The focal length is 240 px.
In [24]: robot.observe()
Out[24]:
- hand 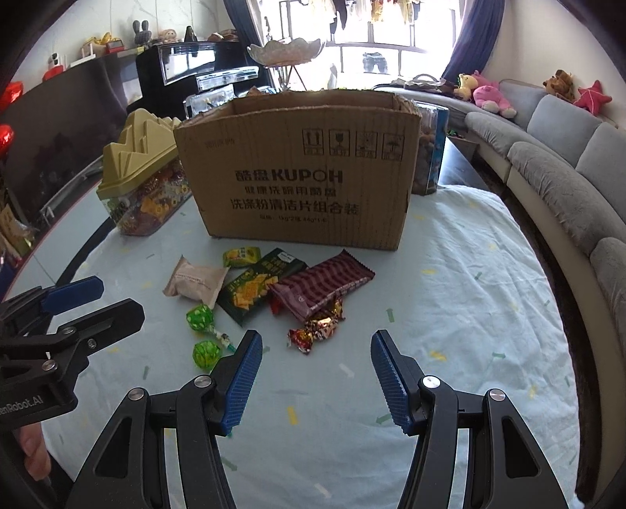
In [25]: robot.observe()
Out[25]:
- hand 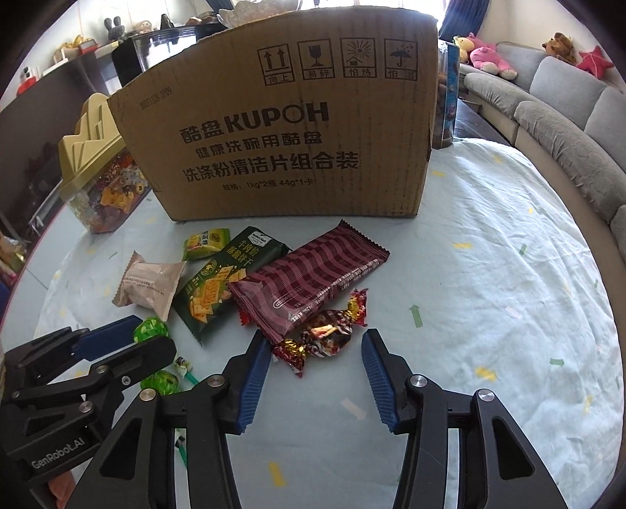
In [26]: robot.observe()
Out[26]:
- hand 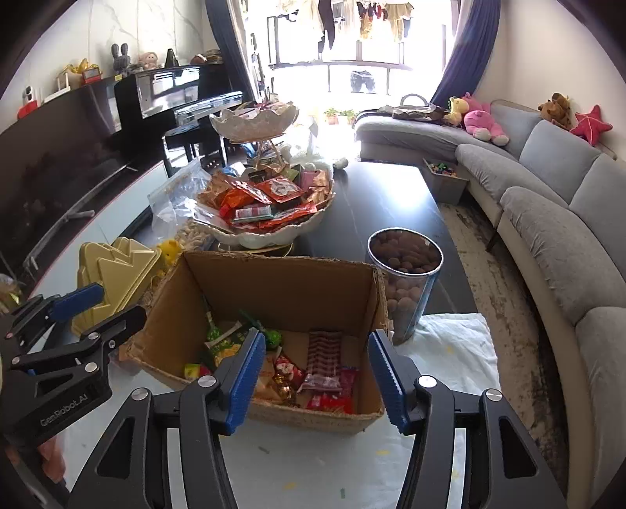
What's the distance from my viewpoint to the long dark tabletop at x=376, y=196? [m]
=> approximately 0.659 meters
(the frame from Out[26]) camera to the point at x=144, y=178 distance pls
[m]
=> approximately 1.142 meters
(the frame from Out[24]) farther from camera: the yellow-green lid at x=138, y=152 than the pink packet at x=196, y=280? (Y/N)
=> Y
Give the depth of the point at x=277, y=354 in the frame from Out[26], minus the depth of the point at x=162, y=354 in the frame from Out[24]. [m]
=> 0.121 meters
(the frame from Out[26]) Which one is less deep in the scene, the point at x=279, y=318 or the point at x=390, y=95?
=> the point at x=279, y=318
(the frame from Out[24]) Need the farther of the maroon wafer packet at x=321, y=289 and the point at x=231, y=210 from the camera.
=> the point at x=231, y=210
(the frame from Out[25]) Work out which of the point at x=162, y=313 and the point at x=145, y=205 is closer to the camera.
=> the point at x=162, y=313
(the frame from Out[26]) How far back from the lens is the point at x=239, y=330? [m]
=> approximately 0.317 meters
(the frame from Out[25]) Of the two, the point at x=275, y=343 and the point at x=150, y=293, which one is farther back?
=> the point at x=150, y=293
